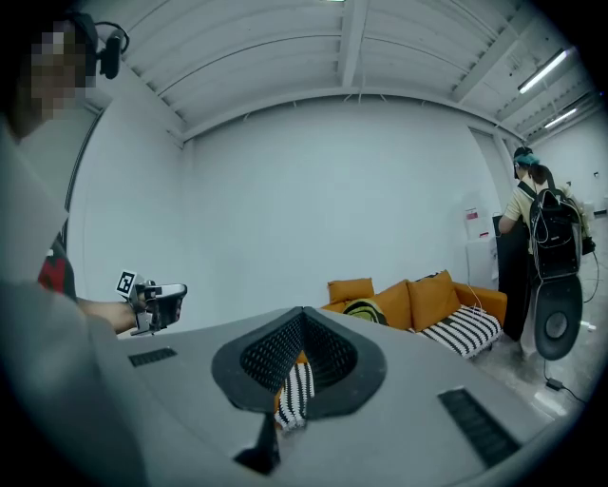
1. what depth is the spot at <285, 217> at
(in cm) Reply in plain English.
Roughly 116.8 cm from the viewpoint.
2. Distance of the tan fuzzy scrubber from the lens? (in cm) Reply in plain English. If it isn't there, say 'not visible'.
not visible
